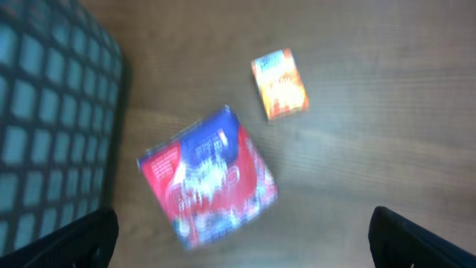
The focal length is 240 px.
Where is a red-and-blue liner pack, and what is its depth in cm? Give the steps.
Position in the image: (209, 176)
Edges: (162, 207), (257, 151)
Size in pixels = sqrt((257 - 162)**2 + (207 - 151)**2) = 110 px
Physical size ~ 12.6 cm
Distance from the camera = focal length * physical size / size in pixels = 240 * 12.6 / 110 = 27.5 cm
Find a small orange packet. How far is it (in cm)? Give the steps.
Position in the image: (281, 88)
Edges: (270, 53), (289, 113)
Size in pixels = sqrt((289 - 270)**2 + (113 - 53)**2) = 63 px
Physical size ~ 7.9 cm
Distance from the camera = focal length * physical size / size in pixels = 240 * 7.9 / 63 = 30.1 cm
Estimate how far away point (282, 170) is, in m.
0.318
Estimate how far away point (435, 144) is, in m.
0.294
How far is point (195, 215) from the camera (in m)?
0.270
